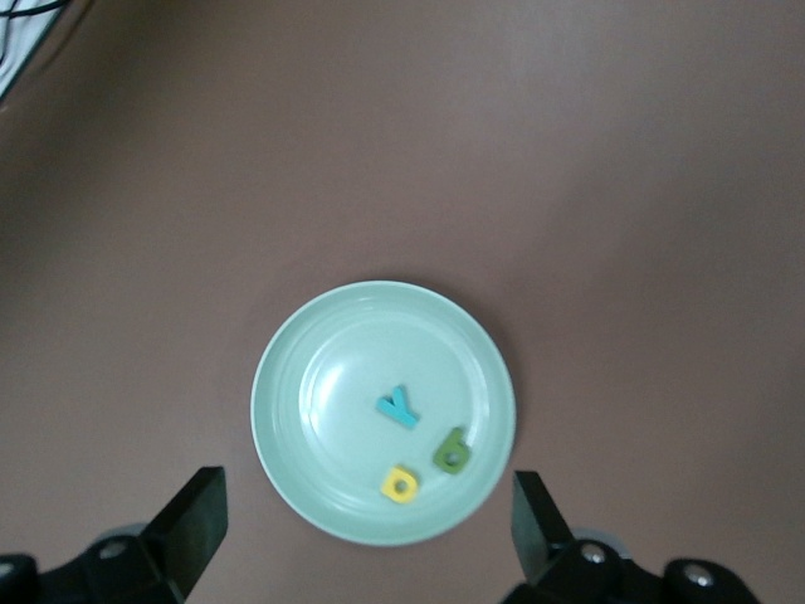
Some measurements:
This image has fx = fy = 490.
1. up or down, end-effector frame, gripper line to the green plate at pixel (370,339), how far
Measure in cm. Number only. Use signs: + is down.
-0.8
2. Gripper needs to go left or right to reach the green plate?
left
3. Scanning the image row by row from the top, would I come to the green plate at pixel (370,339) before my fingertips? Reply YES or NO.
YES
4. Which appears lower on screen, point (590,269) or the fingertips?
the fingertips
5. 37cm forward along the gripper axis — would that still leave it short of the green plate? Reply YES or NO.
NO
